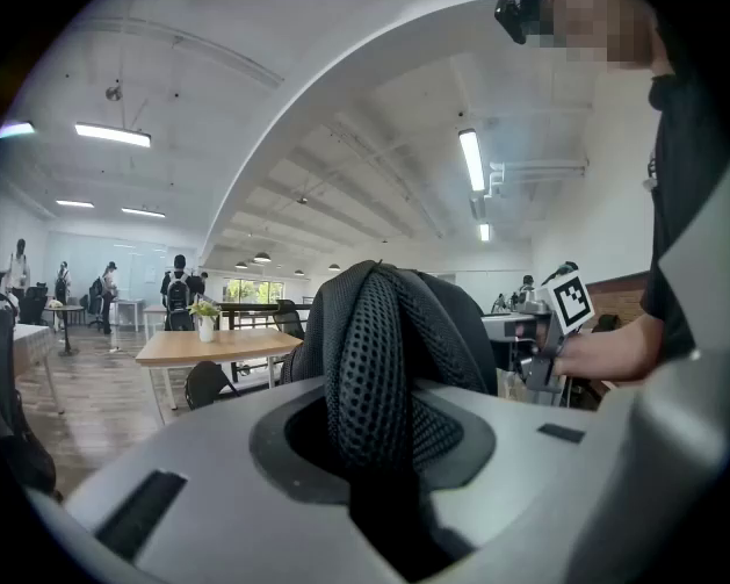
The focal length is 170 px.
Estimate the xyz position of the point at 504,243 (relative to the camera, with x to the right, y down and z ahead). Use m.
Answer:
(4.760, -1.663, 4.941)

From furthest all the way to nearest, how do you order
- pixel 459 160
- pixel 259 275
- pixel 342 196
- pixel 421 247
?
pixel 259 275 > pixel 421 247 > pixel 342 196 > pixel 459 160

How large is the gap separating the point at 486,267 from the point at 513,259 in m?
0.969

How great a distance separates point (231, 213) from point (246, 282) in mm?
6846

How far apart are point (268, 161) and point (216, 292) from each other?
857.6cm

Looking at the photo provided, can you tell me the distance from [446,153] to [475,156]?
1.122 metres

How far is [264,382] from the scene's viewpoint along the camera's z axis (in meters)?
1.873

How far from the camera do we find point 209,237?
2.843 meters

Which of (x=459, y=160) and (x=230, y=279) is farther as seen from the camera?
(x=230, y=279)

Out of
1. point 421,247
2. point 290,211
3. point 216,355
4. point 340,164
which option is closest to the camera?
point 216,355

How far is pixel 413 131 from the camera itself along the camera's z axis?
2.035m

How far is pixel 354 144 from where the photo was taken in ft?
7.299

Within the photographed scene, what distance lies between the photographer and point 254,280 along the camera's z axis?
25.297ft

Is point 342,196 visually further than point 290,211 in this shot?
No

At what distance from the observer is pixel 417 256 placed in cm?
659.6

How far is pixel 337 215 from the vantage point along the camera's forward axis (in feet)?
18.061

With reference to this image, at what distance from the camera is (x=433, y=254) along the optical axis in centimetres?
628.1

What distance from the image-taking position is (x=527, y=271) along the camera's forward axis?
450.9cm

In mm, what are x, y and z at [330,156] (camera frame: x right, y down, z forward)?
(-679, -2613, 2842)

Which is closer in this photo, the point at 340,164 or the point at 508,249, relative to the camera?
the point at 340,164

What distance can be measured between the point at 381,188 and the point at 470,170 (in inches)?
96.60

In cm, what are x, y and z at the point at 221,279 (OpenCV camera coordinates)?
(-680.9, -58.4, 697.3)

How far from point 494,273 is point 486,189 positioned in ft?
12.782
